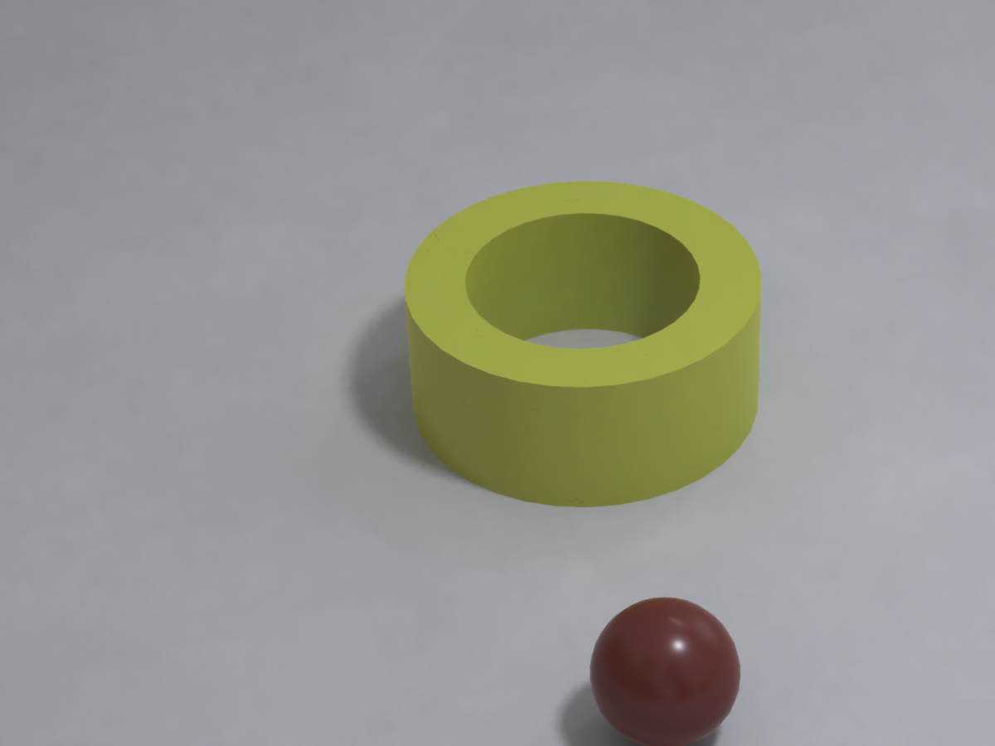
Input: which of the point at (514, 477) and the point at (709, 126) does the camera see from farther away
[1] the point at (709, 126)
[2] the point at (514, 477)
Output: 1
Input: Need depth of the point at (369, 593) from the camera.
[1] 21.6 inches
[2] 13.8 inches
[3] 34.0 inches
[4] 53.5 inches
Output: 3
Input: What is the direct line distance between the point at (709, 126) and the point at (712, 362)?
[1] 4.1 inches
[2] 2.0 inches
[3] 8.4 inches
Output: 3
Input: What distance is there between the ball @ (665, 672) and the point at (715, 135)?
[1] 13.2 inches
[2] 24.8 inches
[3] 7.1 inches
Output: 1
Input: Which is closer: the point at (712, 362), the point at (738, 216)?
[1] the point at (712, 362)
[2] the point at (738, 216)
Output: 1
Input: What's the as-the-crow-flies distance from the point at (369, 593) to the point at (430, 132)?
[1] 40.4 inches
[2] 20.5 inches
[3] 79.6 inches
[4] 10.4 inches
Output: 4
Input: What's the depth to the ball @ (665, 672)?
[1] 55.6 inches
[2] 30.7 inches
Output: 2
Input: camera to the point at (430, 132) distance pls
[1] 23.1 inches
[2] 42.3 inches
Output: 2
